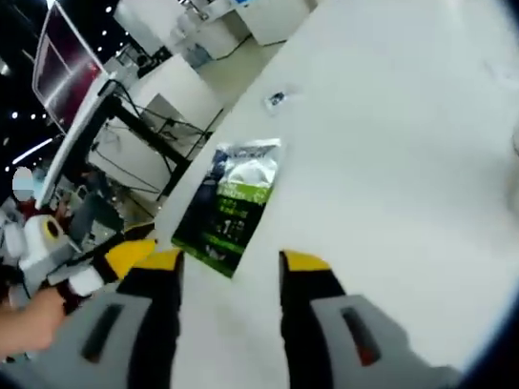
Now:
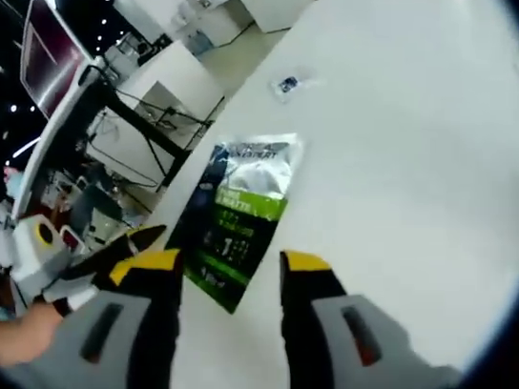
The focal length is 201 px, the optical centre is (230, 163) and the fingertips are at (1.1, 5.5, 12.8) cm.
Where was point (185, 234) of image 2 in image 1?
[192, 221]
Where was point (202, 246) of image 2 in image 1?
[206, 229]
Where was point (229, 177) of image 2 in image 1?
[228, 174]
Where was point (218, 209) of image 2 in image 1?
[220, 199]
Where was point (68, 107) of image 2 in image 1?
[88, 115]
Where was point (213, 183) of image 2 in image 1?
[215, 179]
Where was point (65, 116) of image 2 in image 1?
[85, 123]
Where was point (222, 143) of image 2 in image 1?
[222, 147]
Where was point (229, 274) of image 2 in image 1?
[229, 248]
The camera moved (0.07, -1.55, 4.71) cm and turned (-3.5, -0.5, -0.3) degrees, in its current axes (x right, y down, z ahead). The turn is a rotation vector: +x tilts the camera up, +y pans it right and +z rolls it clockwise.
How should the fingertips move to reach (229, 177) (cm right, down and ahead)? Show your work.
In image 1: (228, 174)
Lens distortion: small
Corrected for the turn = (228, 174) rotated by (3.5, 0.5, 0.3) degrees = (230, 162)
Disparity in y = 162 - 177 = -15 px
Pixels from centre = 162 - 163 = -1 px
Depth = (focal length × move down - pixels from centre × move ahead) / disparity = (201 × (-1.55) - (-1) × 4.71) / (-15) = (-311.55 - (-4.71)) / (-15) = -306.84 / (-15) = 20.5 cm
Right of the camera = (x - centre x) × depth / focal length = (229 - 230) × 20.5 / 201 = -0.1 cm
Down from the camera = (y - centre y) × depth / focal length = (177 - 163) × 20.5 / 201 = 1.4 cm
Offset = (right, down, depth) - fingertips = (-0.1, 1.4, 20.5) - (1.1, 5.5, 12.8) = (-1.2, -4.1, 7.7) cm
If I closed now, would that point be between the fingertips? no
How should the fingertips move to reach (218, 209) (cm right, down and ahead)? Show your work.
In image 1: (220, 199)
Lens distortion: small
Corrected for the turn = (220, 199) rotated by (3.5, 0.5, 0.3) degrees = (222, 186)
Disparity in y = 186 - 209 = -23 px
Pixels from centre = 186 - 163 = 23 px
Depth = (focal length × move down - pixels from centre × move ahead) / disparity = (201 × (-1.55) - 23 × 4.71) / (-23) = (-311.55 - 108.33) / (-23) = -419.88 / (-23) = 18.3 cm
Right of the camera = (x - centre x) × depth / focal length = (218 - 230) × 18.3 / 201 = -1.1 cm
Down from the camera = (y - centre y) × depth / focal length = (209 - 163) × 18.3 / 201 = 4.2 cm
Offset = (right, down, depth) - fingertips = (-1.1, 4.2, 18.3) - (1.1, 5.5, 12.8) = (-2.2, -1.3, 5.5) cm
If I closed now, would that point be between the fingertips? no
